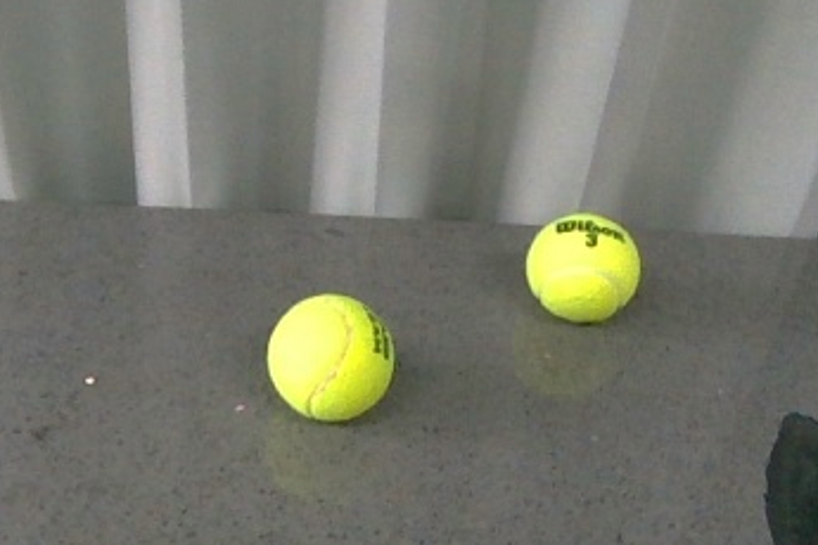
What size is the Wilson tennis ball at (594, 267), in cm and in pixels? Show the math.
True span: about 6.8 cm
Edges: (527, 267), (641, 267)
Span in the image = 641 - 527 = 114 px
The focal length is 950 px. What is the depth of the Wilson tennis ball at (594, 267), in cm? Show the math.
Distance from the camera = focal length * true span / span in the image = 950 * 6.8 / 114 = 56.7 cm
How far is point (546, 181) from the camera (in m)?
0.697
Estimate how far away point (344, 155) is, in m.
0.695
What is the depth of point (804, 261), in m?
0.696
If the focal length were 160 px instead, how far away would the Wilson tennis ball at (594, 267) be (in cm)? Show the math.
Distance from the camera = focal length * true span / span in the image = 160 * 6.8 / 114 = 9.5 cm
